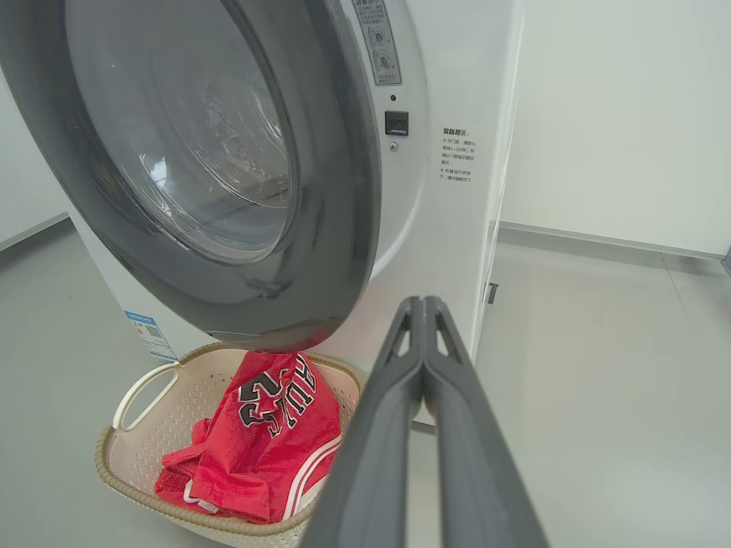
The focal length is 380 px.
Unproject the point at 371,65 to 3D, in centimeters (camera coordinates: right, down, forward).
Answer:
(0.5, -17.2, 30.8)

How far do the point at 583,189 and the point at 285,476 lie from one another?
844 mm

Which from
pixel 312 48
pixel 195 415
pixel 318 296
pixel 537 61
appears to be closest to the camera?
pixel 312 48

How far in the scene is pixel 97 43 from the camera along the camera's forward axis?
0.397 meters

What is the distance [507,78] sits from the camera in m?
0.269

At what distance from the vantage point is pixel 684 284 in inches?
32.33

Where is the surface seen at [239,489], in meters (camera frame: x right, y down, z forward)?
(-0.136, 0.234, 0.420)

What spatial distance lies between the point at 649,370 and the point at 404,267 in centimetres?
57.6

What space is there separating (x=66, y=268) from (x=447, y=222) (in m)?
1.097

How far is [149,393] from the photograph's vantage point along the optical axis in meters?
0.709

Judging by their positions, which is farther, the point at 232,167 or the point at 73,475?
the point at 73,475

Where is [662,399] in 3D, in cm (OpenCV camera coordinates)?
(51.2, 21.8, 58.9)

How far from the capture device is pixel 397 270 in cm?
40.2

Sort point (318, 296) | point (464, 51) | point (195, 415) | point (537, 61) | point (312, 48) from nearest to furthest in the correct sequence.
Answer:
1. point (312, 48)
2. point (464, 51)
3. point (318, 296)
4. point (195, 415)
5. point (537, 61)

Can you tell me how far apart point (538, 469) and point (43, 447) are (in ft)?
2.472

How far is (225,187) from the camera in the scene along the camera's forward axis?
48.5cm

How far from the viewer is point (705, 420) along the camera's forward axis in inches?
21.55

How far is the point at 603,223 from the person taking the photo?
34.05 inches

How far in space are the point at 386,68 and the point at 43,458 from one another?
2.402 ft

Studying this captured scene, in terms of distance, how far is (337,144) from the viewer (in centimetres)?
23.1

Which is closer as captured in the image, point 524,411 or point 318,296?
point 318,296

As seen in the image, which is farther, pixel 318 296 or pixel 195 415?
pixel 195 415

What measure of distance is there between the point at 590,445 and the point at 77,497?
0.740 meters
